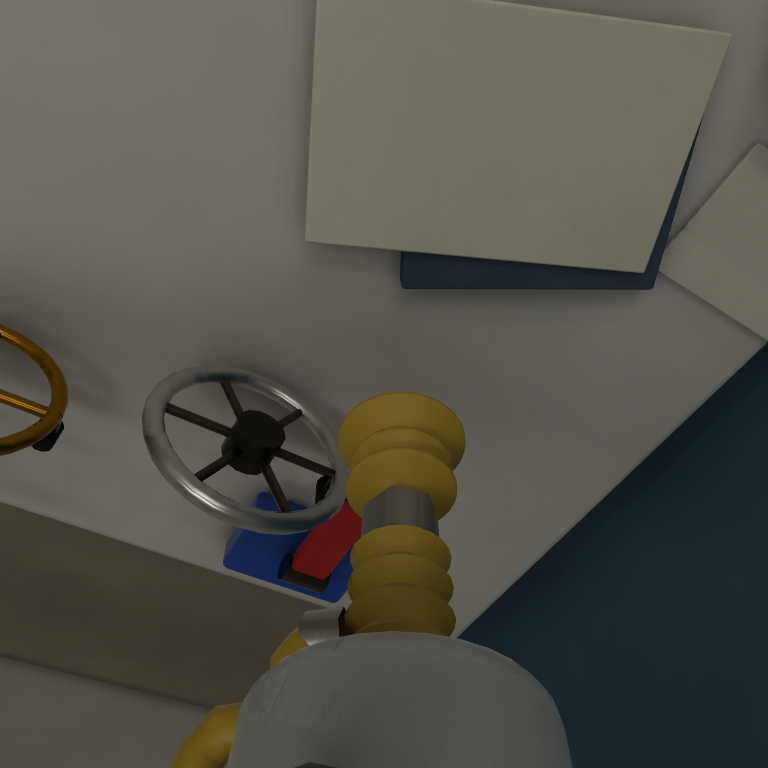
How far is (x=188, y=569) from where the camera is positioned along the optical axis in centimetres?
202.3

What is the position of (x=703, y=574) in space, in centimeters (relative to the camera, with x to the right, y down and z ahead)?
(38.9, 23.2, 77.1)

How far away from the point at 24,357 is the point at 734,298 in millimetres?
802

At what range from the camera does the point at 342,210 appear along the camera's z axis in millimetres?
601

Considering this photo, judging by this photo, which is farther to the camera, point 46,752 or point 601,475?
point 46,752

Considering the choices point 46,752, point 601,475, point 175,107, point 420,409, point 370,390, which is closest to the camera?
point 420,409

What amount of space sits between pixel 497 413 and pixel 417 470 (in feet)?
2.290

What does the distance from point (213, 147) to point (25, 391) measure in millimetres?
376

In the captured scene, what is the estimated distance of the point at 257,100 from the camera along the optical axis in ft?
1.891

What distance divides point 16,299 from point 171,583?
5.235ft

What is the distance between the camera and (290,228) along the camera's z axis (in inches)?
25.41

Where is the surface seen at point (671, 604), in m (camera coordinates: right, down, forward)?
(0.360, 0.276, 0.793)

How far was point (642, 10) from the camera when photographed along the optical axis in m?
0.551

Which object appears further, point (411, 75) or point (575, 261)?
point (575, 261)

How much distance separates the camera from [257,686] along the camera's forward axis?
72 mm

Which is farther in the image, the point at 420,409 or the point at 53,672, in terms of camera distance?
the point at 53,672

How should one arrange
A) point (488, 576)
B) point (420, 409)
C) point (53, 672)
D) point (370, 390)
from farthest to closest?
point (53, 672)
point (488, 576)
point (370, 390)
point (420, 409)

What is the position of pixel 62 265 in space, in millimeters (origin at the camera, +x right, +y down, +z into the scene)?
(-334, -123, 656)

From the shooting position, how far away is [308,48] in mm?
555

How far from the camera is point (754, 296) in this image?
70.9cm

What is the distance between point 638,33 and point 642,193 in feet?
0.456

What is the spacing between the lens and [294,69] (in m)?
0.564

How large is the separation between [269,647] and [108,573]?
636mm
